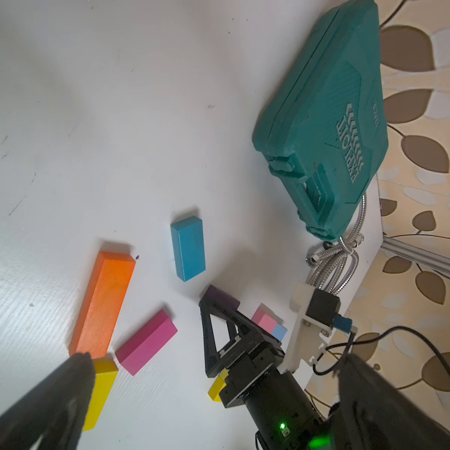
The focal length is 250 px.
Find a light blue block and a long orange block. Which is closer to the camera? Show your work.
Light blue block: at (187, 230), depth ≈ 24.6 cm
Long orange block: at (112, 272), depth ≈ 20.7 cm
Compare the depths: 20.7 < 24.6
Closer: long orange block
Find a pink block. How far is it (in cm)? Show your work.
Pixel: (135, 353)
Endpoints: (136, 332), (157, 352)
Span in the image = √((157 − 136)² + (352 − 332)²) = 29 px
Physical span ≈ 3.1 cm
Depth = focal length × physical span ÷ span in the image = 250 × 3.1 ÷ 29 = 26.7 cm
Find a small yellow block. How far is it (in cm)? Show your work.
Pixel: (105, 368)
Endpoints: (97, 420), (106, 361)
Span in the image = √((106 − 97)² + (420 − 361)²) = 60 px
Physical span ≈ 5.9 cm
Depth = focal length × physical span ÷ span in the image = 250 × 5.9 ÷ 60 = 24.6 cm
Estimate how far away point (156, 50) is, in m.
0.188
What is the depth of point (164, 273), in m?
0.261
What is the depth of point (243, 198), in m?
0.304
